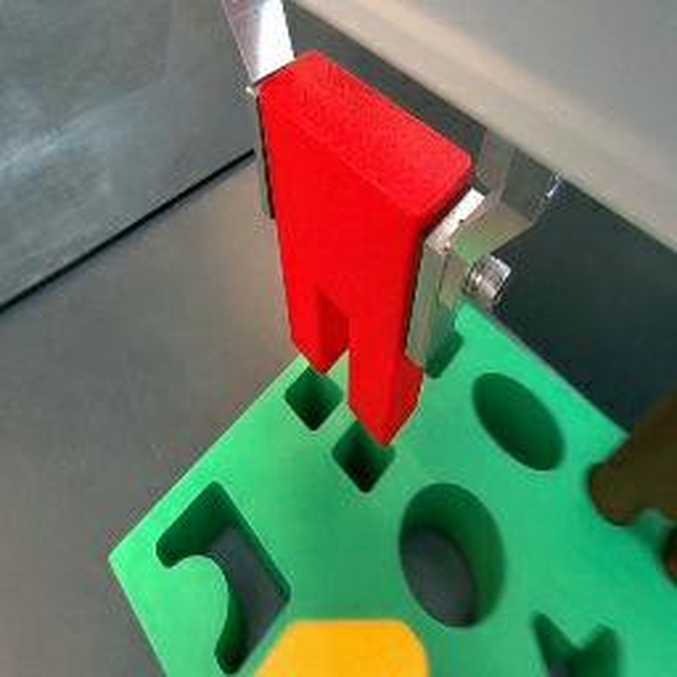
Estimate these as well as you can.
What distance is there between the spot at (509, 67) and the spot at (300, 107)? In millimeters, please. 65 mm
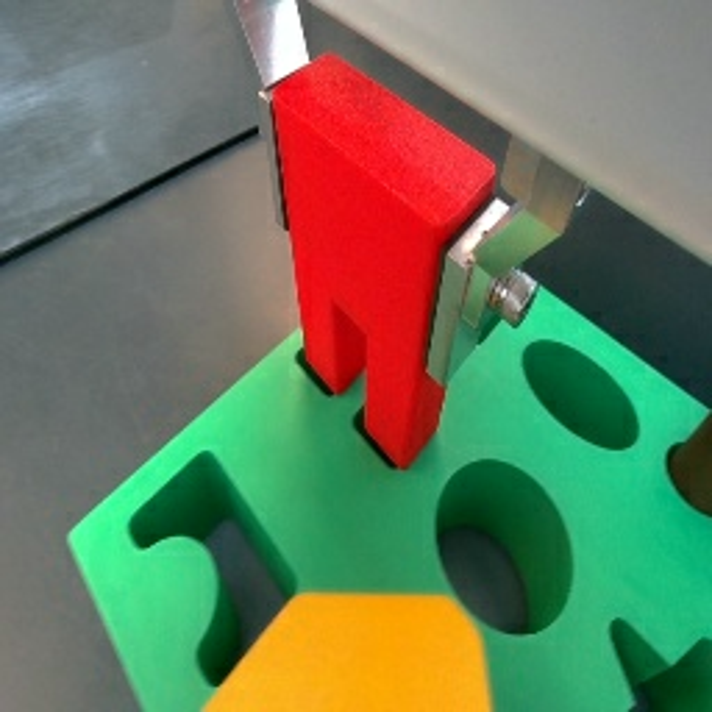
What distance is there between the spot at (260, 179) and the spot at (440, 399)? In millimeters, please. 265 mm
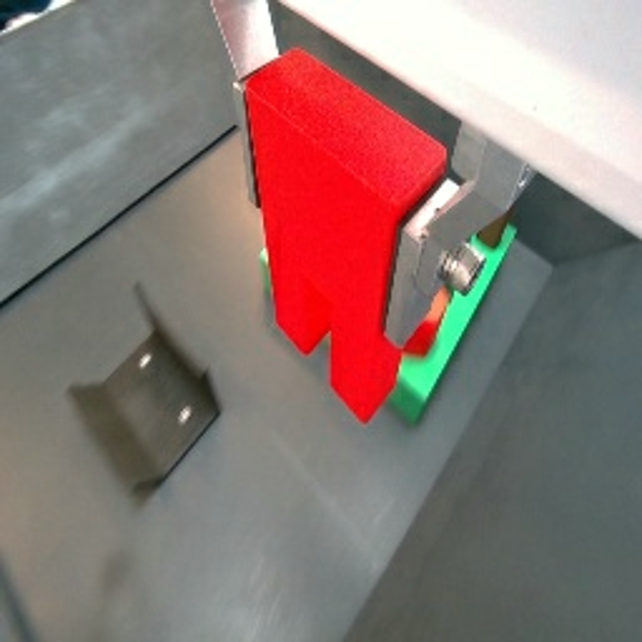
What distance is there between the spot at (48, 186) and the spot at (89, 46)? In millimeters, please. 163 mm
